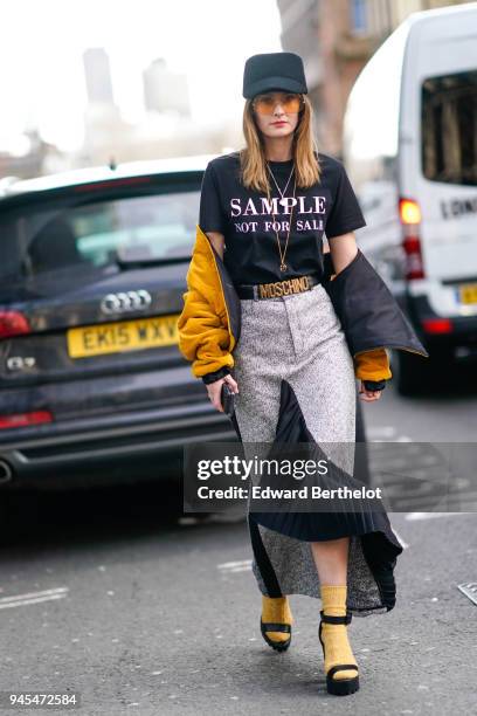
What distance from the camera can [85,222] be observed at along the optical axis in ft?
21.8

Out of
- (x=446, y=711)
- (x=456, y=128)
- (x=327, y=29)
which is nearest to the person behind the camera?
(x=446, y=711)

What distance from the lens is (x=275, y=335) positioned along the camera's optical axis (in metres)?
4.41

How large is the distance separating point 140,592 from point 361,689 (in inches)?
70.5

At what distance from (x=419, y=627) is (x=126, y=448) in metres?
2.00

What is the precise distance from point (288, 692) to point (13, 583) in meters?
2.32

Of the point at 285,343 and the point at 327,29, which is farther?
the point at 327,29

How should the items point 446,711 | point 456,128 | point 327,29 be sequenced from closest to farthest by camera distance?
point 446,711 → point 456,128 → point 327,29

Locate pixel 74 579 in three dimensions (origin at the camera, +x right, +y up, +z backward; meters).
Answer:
(-0.71, -0.96, -6.23)

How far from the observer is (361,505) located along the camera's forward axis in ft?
13.9

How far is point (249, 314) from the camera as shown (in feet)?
14.5

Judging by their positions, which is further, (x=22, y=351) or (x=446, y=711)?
(x=22, y=351)

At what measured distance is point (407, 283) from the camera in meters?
10.7

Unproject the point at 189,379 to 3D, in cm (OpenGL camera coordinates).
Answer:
(-22, -10, -650)

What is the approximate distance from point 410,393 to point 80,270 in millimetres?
5555

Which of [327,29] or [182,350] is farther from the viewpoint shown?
[327,29]

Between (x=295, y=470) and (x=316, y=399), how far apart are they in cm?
23

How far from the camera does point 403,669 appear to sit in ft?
14.4

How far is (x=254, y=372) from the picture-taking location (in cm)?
445

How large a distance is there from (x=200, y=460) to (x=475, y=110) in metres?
5.83

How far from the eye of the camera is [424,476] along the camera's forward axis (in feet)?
25.5

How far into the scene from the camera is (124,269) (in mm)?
6566

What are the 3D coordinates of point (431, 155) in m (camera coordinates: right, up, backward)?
(1.44, 1.51, -10.70)
